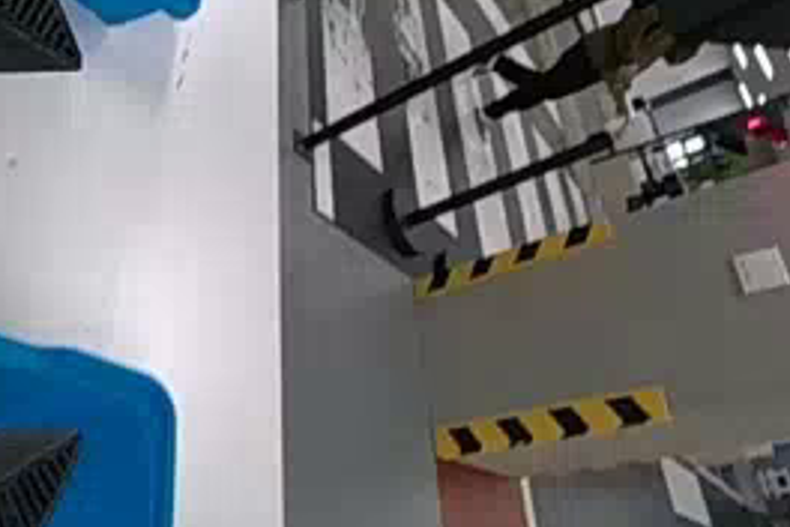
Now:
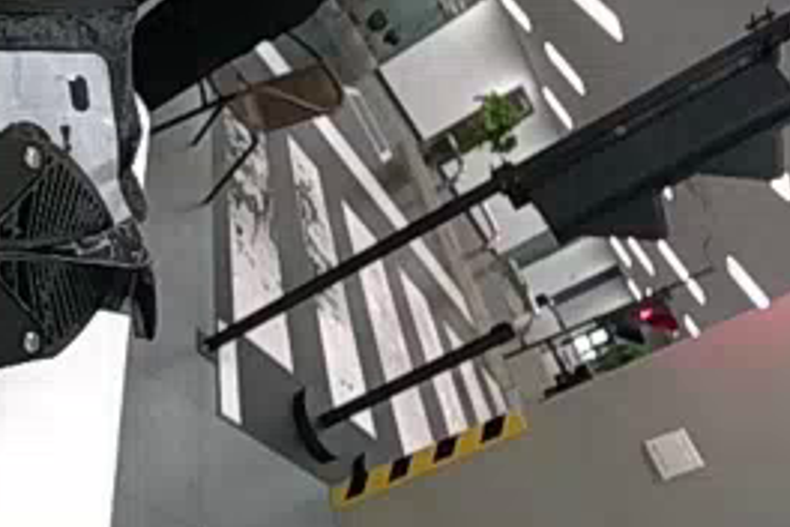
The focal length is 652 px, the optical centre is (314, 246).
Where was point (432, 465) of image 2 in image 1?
[514, 266]
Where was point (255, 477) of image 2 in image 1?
[347, 269]
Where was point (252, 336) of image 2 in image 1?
[345, 138]
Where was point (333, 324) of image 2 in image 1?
[422, 127]
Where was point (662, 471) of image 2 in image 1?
[745, 285]
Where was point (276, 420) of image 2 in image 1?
[366, 217]
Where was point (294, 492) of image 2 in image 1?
[379, 283]
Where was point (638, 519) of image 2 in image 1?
[712, 327]
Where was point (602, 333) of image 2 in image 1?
[699, 141]
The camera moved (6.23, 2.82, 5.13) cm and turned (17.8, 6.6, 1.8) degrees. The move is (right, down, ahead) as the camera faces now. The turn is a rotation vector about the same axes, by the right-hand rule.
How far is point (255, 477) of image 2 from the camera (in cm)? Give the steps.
Same point in image 1: (347, 269)
Lens distortion: small
With the camera's turn undone = (347, 269) rotated by (-17.8, -6.6, -1.8) degrees = (275, 481)
Parallax in x = 275 - 255 = 20 px
Pixels from centre = 275 - 314 = -39 px
Depth = (focal length × move right - pixels from centre × move ahead) / parallax = (652 × 6.23 - (-39) × 5.13) / 20 = (4061.96 - (-200.07)) / 20 = 4262.03 / 20 = 213.1 cm
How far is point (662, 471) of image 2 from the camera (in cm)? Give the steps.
Same point in image 1: (745, 285)
Lens distortion: small
With the camera's turn undone = (745, 285) rotated by (-17.8, -6.6, -1.8) degrees = (671, 476)
Parallax in x = 671 - 662 = 9 px, too small to triangulate
Depth ≈ 190.4 cm
